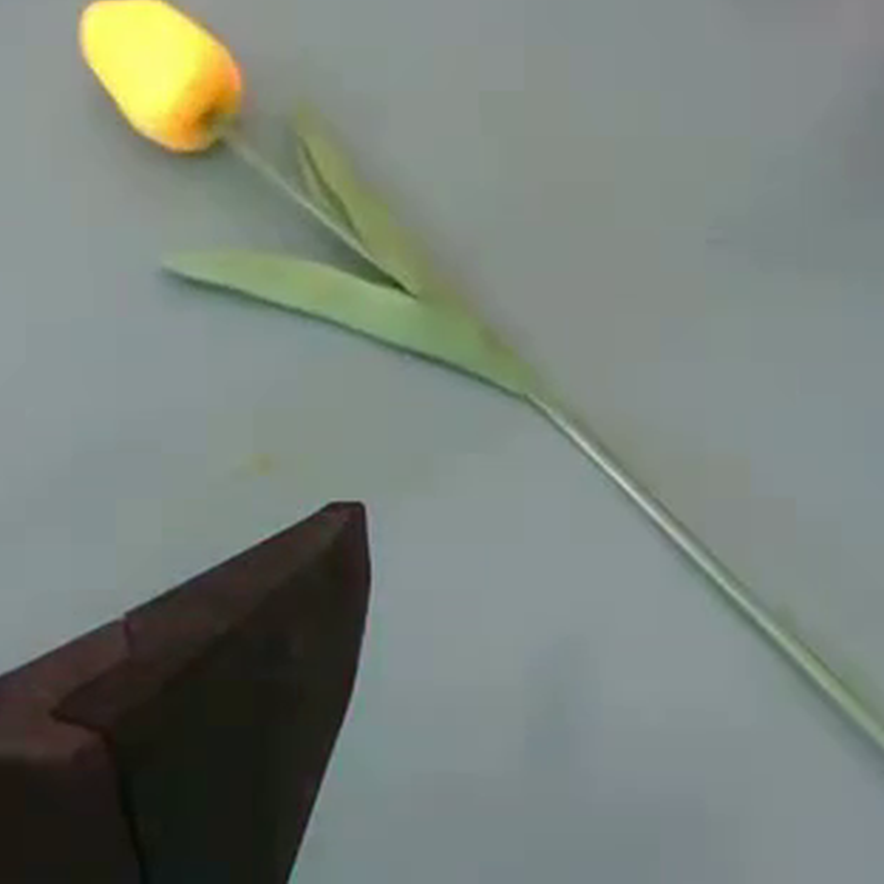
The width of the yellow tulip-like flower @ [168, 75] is 3 cm.
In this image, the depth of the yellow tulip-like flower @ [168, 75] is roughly 25 cm.
